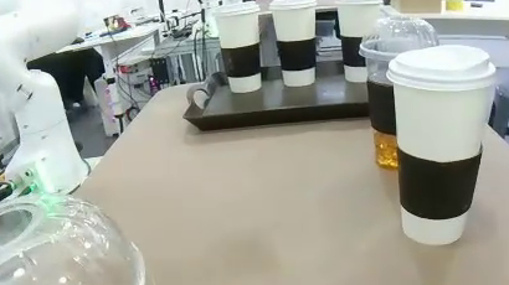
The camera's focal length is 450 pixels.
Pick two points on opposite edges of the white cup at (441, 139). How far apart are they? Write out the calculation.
True size ≈ 17.7 cm
Edge pixels: (441, 46), (441, 244)
Size in pixels = 244 - 46 = 198 px
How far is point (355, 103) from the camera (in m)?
0.684
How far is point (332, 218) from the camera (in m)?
0.454
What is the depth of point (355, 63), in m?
0.840
